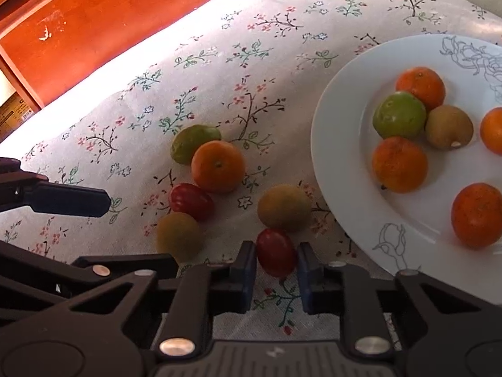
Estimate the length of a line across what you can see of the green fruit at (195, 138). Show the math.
Actual span ≈ 3.4 cm
Edge pixels: (172, 158), (211, 125)
Span in the image = √((211 - 172)² + (158 - 125)²) = 51 px
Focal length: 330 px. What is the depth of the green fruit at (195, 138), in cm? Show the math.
Distance = focal length · actual span / span in the image = 330 · 3.4 / 51 = 22.0 cm
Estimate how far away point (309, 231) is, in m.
0.180
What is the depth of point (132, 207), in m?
0.215
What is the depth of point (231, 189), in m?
0.206
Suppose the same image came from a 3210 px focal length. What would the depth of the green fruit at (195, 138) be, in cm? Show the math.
Distance = focal length · actual span / span in the image = 3210 · 3.4 / 51 = 214.0 cm
